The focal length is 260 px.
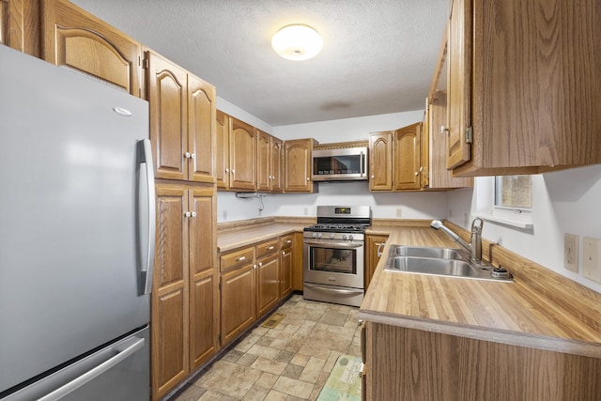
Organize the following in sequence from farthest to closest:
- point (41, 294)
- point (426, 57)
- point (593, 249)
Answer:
point (426, 57) > point (41, 294) > point (593, 249)

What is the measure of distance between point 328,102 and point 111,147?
2.50 metres

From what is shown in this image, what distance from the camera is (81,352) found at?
1017 mm

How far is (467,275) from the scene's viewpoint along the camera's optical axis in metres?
1.38

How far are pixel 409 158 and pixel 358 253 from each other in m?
1.29

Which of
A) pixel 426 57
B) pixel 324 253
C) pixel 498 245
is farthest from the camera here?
pixel 324 253

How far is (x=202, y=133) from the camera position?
1.82m

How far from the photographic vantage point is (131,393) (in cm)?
121

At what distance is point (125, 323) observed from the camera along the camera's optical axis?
1184 mm

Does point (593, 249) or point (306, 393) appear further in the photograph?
point (306, 393)

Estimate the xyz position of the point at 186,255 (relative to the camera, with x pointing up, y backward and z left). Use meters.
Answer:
(-0.36, -1.66, 0.73)

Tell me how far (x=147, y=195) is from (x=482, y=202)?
2.12m

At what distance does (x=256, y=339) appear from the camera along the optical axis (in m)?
2.33

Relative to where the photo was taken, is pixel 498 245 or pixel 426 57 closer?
pixel 498 245

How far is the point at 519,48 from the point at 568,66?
5.1 inches

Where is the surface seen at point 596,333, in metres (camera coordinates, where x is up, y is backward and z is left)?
(-0.35, -0.68, -0.78)

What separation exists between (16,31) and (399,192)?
3584 mm

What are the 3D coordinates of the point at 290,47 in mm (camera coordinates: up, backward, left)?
(1067, -1806, 69)

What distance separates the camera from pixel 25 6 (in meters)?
0.96

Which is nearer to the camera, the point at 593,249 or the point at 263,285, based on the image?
the point at 593,249

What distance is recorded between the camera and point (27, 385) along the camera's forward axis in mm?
877

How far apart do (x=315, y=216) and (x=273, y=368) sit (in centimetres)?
230

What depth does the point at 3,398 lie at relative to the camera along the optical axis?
32.1 inches
